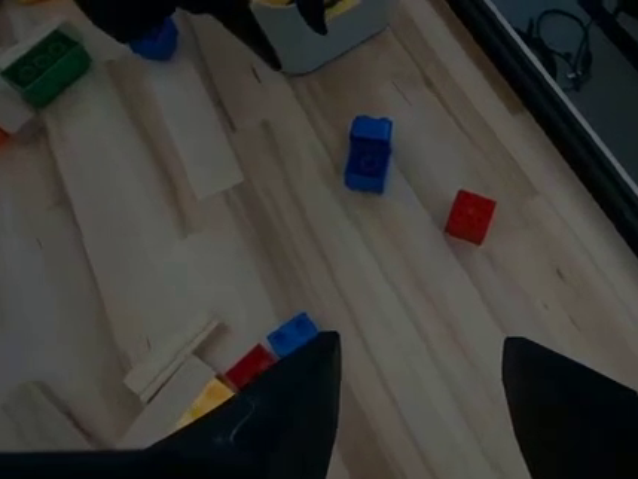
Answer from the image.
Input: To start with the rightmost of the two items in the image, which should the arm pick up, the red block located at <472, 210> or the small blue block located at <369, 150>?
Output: the red block
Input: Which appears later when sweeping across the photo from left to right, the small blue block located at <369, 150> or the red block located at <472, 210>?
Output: the red block
